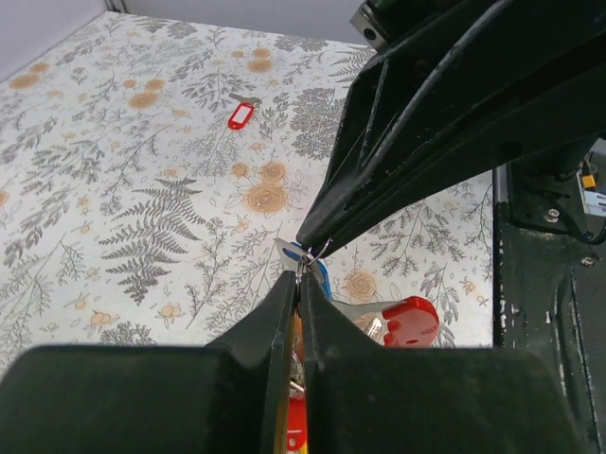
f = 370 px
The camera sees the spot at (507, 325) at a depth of 30 centimeters.
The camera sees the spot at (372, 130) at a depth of 14 centimeters.
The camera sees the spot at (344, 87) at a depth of 53 centimeters.
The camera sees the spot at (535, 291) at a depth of 32 centimeters.
